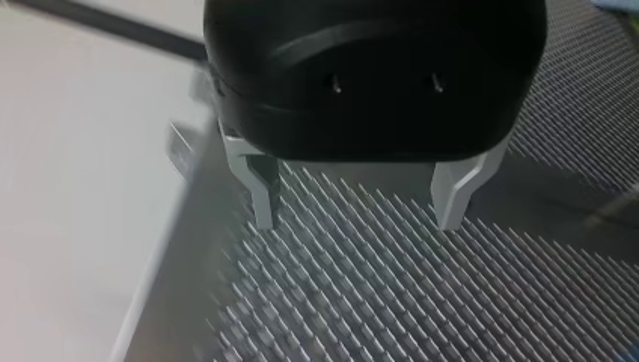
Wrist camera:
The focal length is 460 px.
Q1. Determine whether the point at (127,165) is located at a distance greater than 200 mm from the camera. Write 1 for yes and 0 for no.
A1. 1

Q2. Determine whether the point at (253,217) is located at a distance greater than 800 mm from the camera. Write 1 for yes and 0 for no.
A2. 0

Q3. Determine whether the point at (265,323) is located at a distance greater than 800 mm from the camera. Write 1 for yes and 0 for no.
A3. 0

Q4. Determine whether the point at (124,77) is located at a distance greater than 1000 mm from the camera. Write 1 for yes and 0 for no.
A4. 0

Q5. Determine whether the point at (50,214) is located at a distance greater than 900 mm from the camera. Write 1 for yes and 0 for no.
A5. 0

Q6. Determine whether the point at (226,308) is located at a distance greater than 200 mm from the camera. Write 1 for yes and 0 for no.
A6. 1

